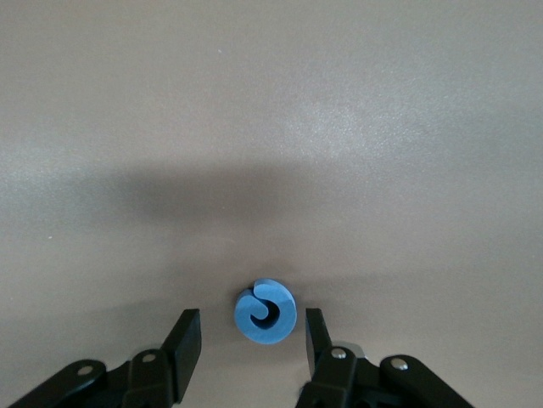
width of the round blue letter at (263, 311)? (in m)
Roughly 0.032 m.
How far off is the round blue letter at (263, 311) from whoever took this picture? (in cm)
Roughly 16.8 cm.
